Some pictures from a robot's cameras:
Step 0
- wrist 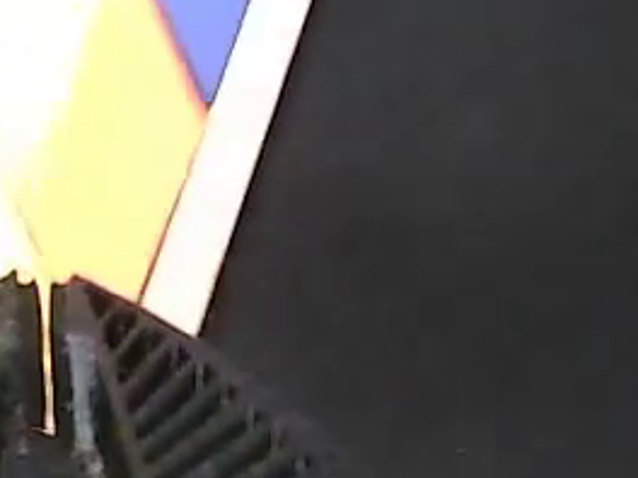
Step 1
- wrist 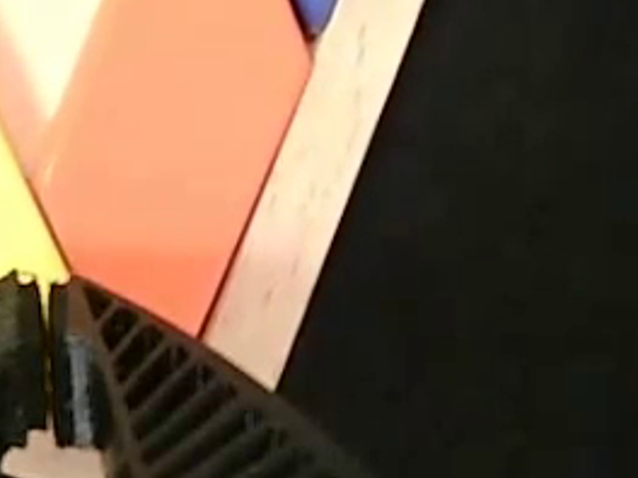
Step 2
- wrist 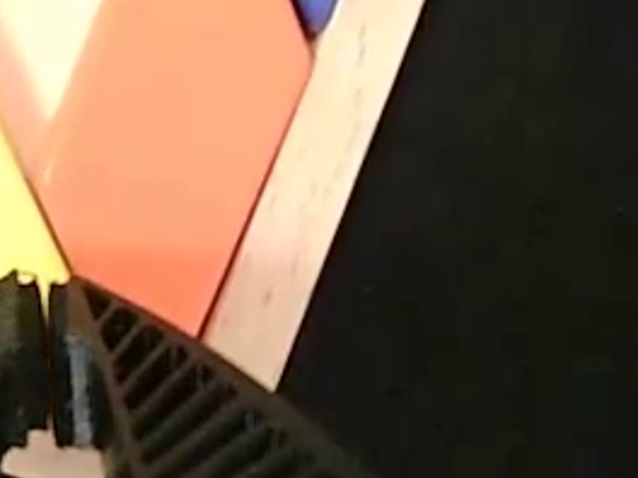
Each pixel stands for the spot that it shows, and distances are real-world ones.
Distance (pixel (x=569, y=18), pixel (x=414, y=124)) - 2.4 cm.
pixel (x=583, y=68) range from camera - 14.6 cm.
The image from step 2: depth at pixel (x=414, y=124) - 14.2 cm.
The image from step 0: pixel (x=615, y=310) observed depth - 21.1 cm.
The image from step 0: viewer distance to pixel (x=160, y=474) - 9.7 cm.
